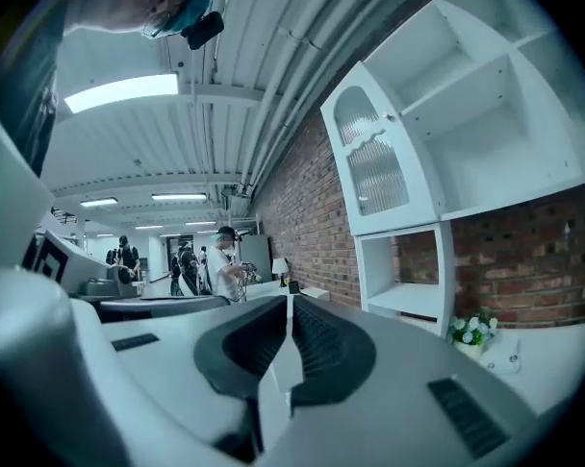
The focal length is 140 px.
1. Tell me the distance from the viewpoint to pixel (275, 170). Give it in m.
2.117 metres
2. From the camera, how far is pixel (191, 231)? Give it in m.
3.929 metres
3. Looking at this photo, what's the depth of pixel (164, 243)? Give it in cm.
352.8 centimetres
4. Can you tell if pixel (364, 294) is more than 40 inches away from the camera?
No
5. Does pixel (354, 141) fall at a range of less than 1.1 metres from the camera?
Yes
